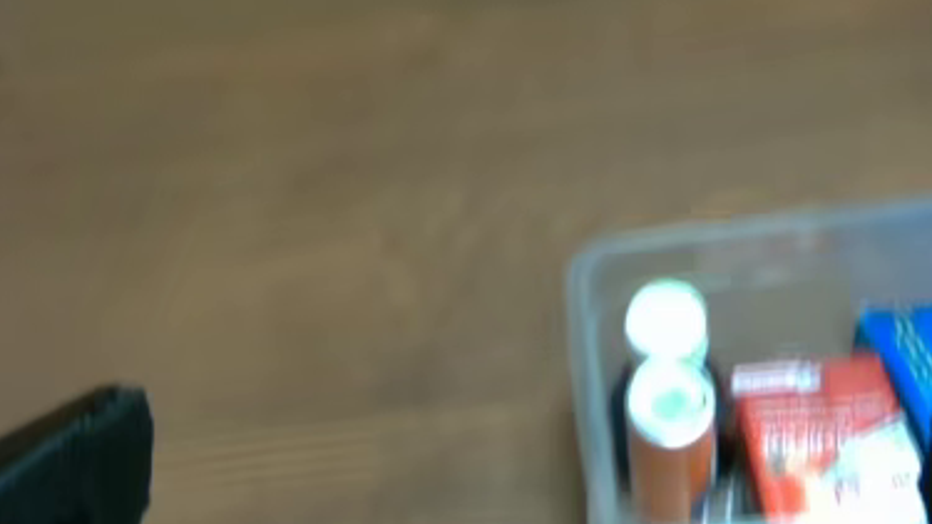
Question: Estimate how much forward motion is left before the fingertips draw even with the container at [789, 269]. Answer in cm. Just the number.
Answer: 23.3

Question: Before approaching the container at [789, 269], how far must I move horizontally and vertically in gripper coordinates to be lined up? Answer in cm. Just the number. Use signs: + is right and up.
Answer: 11.5, -13.8

